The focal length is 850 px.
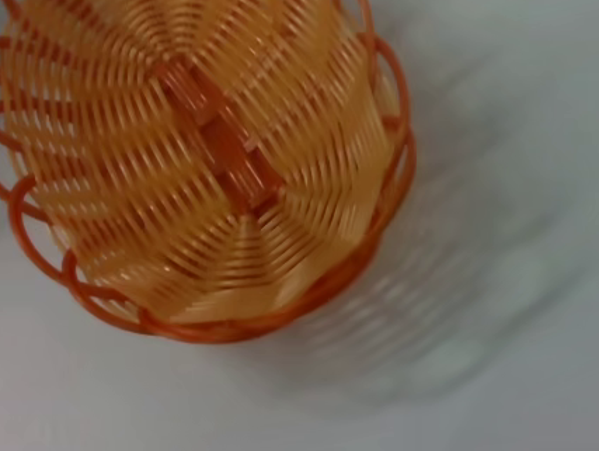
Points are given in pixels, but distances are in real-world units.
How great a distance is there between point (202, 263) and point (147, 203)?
28 mm

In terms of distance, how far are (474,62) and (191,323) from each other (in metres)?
0.12

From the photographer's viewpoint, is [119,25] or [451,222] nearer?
[451,222]

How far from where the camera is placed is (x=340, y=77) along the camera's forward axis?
25.5 cm

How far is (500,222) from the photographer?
24.3 cm

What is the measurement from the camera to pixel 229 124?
27.6 cm

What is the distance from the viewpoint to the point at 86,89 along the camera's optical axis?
28.9 cm

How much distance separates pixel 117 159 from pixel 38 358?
0.07 metres

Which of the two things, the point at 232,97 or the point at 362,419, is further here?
the point at 232,97

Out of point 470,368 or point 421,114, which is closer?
point 470,368

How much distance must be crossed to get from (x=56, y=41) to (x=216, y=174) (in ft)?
0.25

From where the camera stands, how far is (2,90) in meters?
0.27

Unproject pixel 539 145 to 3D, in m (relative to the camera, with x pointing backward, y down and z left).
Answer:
(-0.249, -0.024, -0.071)

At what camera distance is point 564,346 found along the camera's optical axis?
8.77 inches

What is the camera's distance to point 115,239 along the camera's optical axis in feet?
0.84

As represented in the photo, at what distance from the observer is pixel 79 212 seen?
25.8 centimetres

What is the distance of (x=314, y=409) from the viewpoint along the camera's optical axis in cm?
23.7

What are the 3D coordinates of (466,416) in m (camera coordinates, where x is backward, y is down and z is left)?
(-0.223, 0.051, -0.044)

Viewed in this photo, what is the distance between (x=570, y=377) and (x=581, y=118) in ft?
0.26

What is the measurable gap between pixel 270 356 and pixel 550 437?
81mm

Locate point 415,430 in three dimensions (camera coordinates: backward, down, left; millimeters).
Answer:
(-226, 55, -31)
